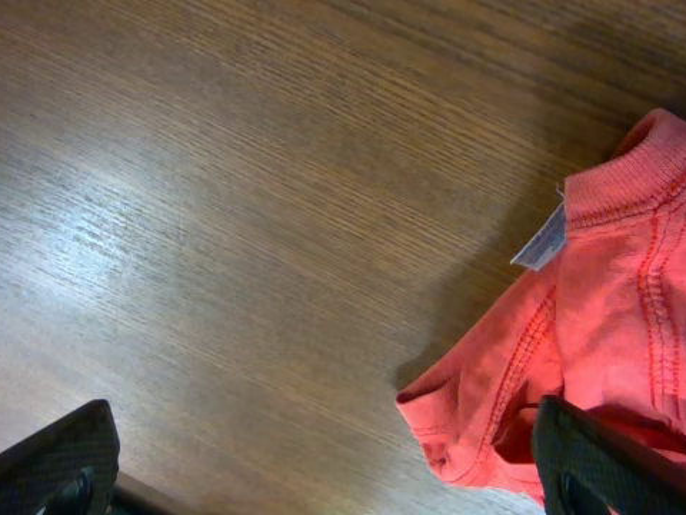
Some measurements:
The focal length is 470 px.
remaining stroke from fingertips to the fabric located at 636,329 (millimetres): 56
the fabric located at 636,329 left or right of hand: right
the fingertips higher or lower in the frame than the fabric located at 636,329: lower
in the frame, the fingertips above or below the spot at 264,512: above
